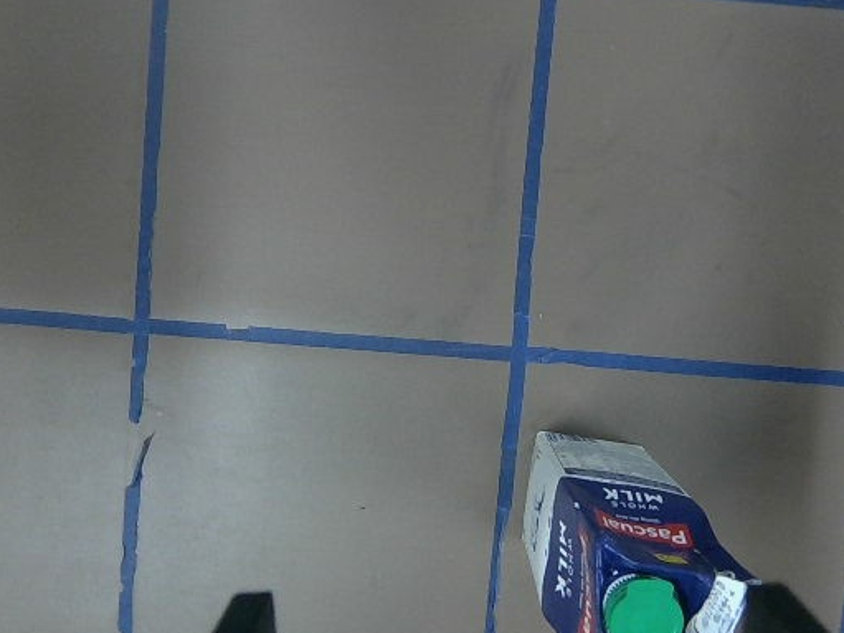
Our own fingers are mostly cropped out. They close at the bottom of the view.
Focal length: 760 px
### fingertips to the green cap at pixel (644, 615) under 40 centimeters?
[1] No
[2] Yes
[2]

